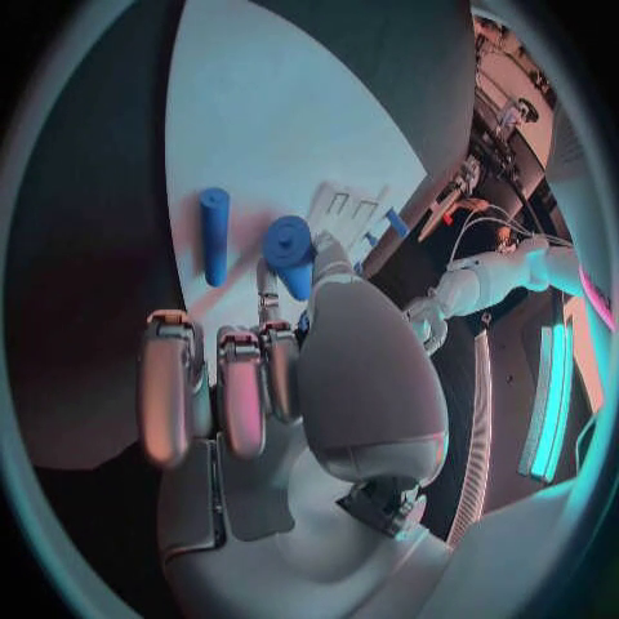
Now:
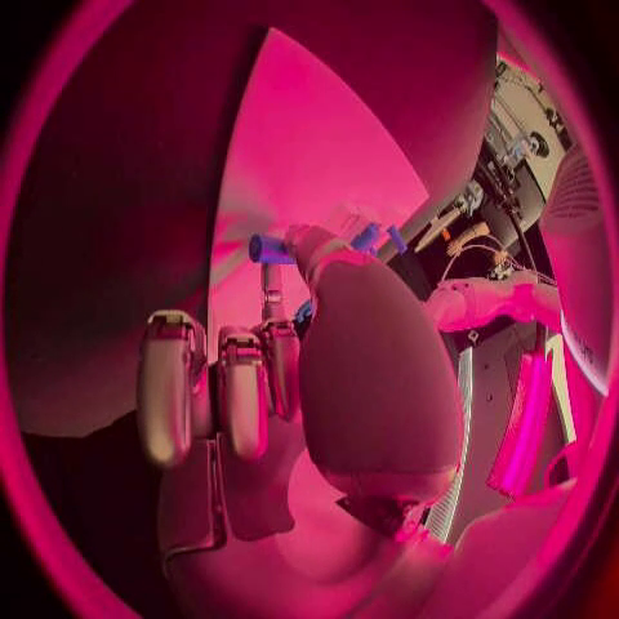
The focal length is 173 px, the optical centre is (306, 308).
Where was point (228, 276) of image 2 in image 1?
[205, 286]
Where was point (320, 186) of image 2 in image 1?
[295, 161]
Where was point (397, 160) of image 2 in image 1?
[386, 126]
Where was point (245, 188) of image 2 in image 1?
[198, 174]
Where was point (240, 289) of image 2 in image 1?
[223, 300]
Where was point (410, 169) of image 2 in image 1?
[403, 138]
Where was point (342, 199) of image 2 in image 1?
[327, 177]
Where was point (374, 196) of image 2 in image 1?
[366, 173]
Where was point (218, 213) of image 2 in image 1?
[172, 210]
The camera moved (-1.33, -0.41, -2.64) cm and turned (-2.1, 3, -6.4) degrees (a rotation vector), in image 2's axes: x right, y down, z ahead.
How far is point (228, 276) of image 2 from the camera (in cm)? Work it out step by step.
In image 1: (205, 286)
Lens distortion: too large to triangulate
Depth by eye: about 13.7 cm
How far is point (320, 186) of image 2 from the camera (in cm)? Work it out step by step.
In image 1: (295, 161)
Lens distortion: too large to triangulate
Depth by eye: about 11.5 cm
